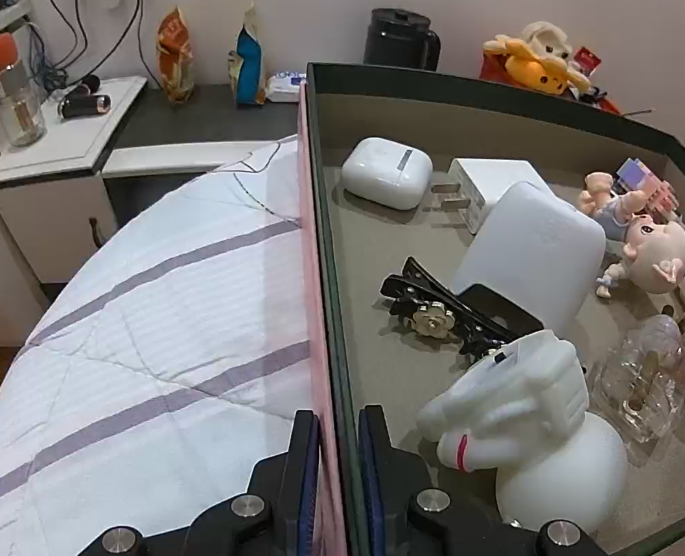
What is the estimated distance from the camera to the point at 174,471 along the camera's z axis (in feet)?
0.396

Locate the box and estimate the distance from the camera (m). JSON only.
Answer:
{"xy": [320, 274], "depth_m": 0.118}

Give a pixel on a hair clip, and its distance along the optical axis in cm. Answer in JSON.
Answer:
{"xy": [440, 319], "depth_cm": 15.6}

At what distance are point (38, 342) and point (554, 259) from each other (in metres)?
0.212

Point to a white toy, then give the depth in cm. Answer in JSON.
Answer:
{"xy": [536, 432], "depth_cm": 10.3}

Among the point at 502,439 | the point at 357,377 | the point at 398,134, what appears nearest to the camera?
the point at 502,439

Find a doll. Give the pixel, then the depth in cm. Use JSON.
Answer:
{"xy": [653, 257], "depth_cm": 16.4}

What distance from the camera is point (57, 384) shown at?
134 millimetres

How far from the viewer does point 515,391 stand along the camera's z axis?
103 millimetres

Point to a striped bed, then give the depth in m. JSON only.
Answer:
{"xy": [152, 356], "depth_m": 0.147}

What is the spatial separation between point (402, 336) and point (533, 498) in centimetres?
8.1

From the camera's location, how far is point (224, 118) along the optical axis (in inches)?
32.56

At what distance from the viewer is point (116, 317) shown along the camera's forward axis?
156mm

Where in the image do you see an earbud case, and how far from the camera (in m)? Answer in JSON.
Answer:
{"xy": [386, 171], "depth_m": 0.201}

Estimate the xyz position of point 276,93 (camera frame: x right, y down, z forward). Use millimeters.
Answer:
(-144, -412, 871)

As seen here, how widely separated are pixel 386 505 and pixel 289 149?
8.35 inches

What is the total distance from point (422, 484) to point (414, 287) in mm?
91

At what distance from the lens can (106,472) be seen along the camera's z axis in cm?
11.6

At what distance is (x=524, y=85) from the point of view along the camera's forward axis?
760 mm

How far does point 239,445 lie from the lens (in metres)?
0.131

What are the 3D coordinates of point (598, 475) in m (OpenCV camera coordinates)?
(0.074, 0.054, 0.095)

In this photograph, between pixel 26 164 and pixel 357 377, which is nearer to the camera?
pixel 357 377
